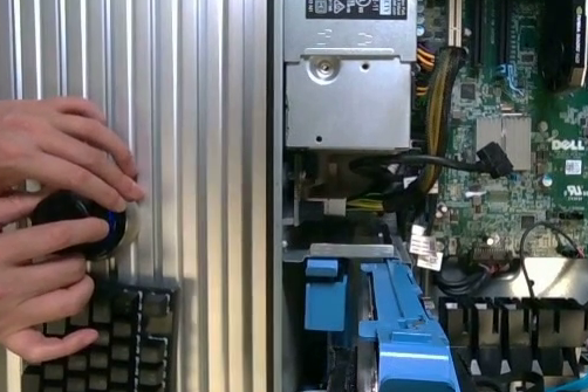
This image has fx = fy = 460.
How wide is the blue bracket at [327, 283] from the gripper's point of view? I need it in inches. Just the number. 0.8
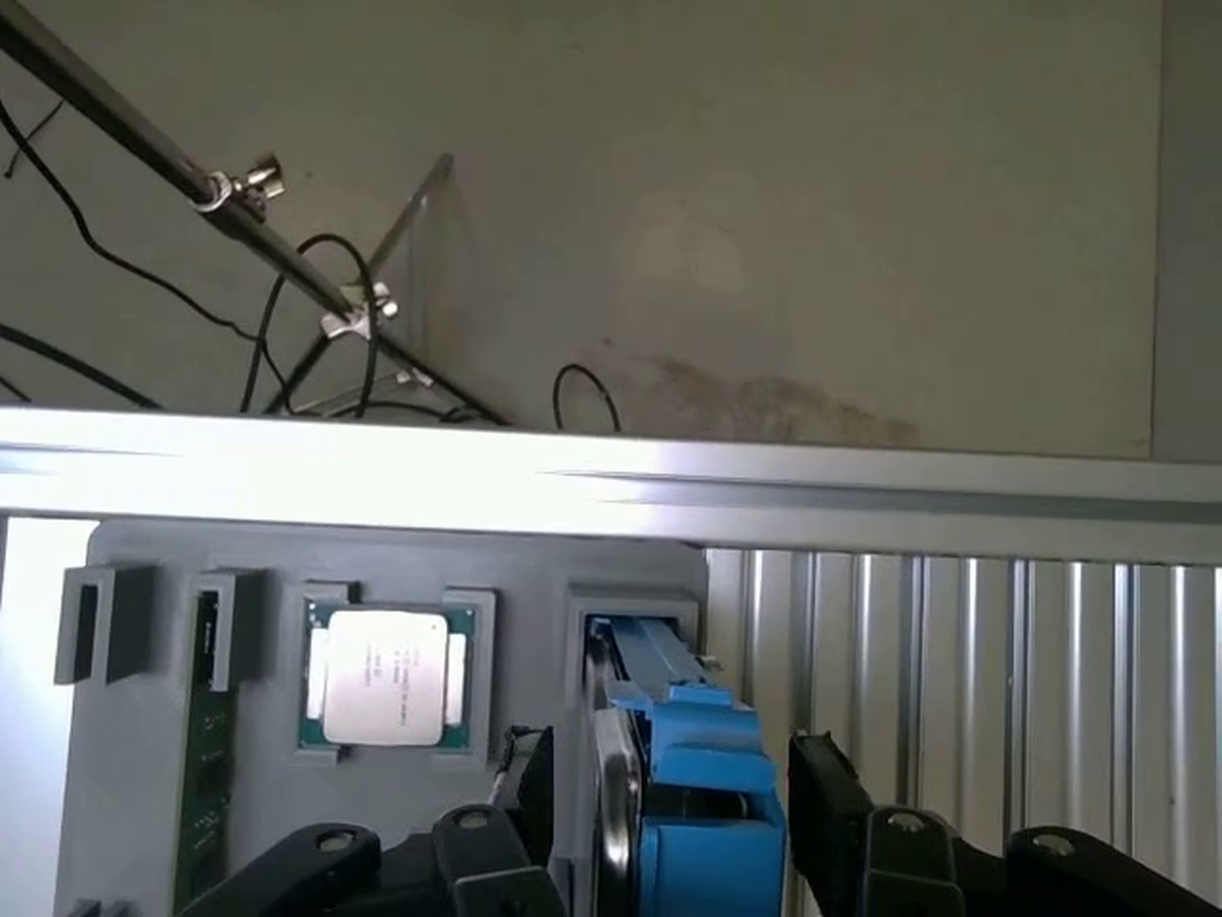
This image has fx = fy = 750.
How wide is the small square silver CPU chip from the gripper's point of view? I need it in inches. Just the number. 1.5
